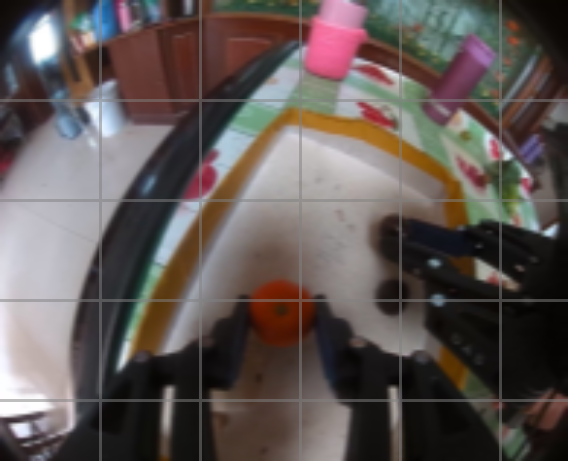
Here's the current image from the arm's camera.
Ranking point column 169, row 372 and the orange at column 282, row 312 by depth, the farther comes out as the orange at column 282, row 312.
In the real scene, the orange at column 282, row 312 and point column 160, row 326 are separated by 7.1 centimetres, point to point.
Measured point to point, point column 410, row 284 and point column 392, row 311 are 3.8 centimetres apart.
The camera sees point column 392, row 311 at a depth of 13.2 centimetres.
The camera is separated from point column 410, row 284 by 15.3 centimetres.
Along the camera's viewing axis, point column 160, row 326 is 10.3 centimetres out.
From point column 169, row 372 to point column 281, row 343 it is 5.7 centimetres.
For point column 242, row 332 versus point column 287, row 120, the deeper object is point column 287, row 120.
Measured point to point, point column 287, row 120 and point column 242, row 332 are 17.8 centimetres apart.
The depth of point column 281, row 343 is 10.1 centimetres.
